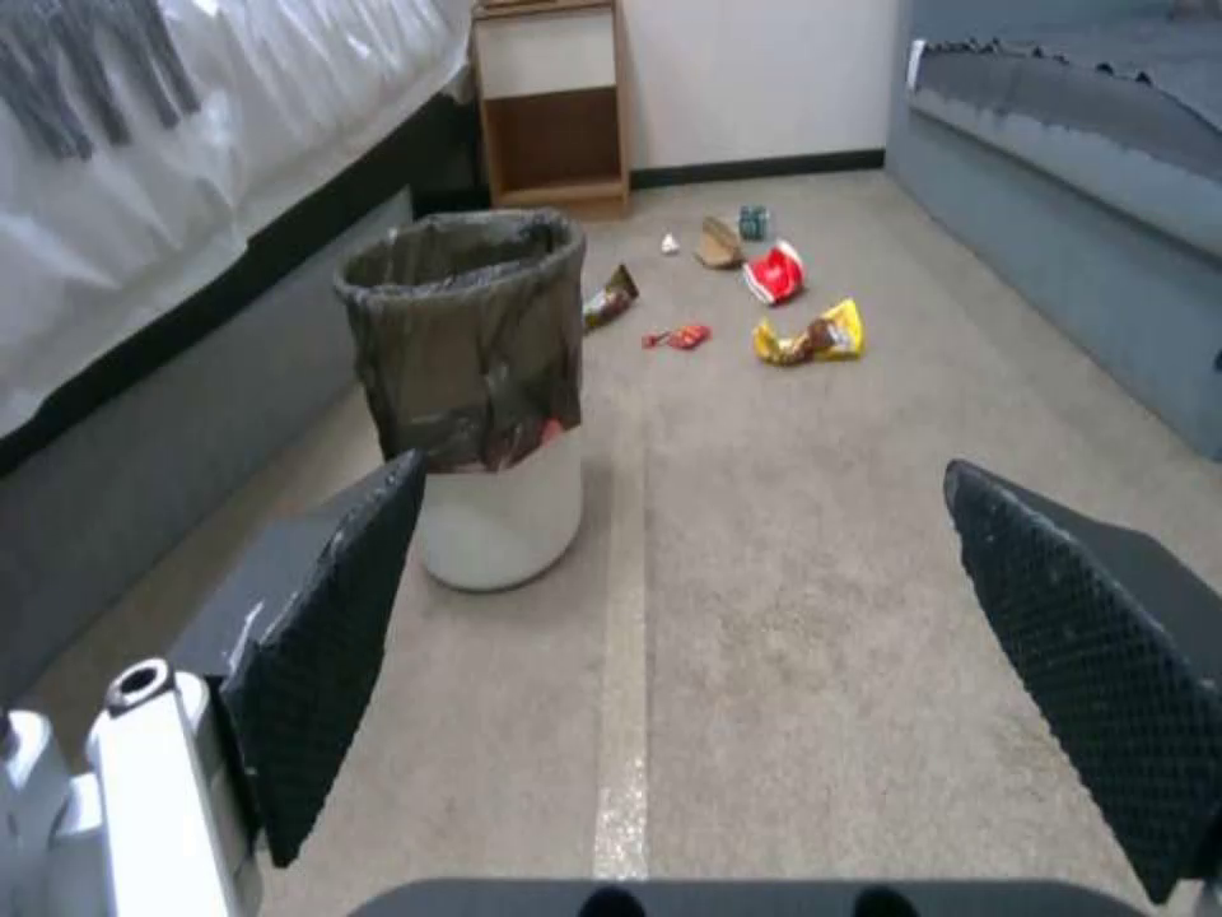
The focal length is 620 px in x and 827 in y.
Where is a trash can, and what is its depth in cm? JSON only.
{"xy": [465, 301], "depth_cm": 52.8}
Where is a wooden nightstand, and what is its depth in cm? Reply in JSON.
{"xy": [549, 68], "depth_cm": 160.9}
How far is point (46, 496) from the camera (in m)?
0.618
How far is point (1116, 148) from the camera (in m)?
0.840
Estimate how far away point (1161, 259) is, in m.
0.772
